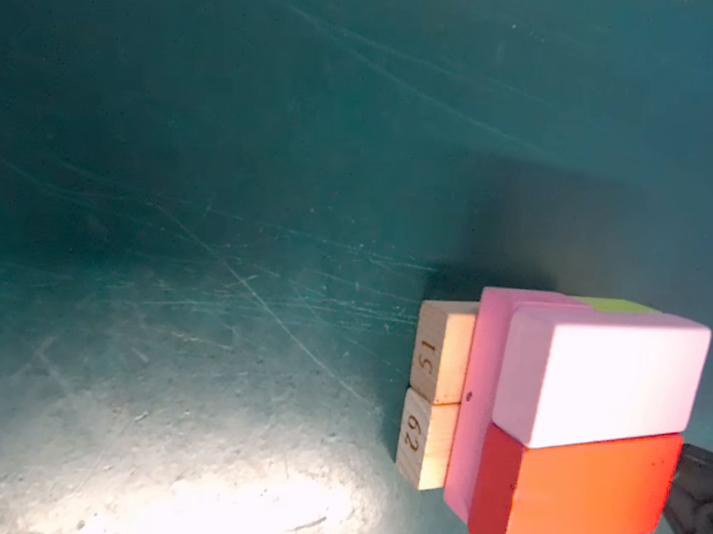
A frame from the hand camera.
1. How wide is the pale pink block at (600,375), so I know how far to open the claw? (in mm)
Approximately 31 mm.
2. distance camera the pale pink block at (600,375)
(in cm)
Depth: 14.1 cm.
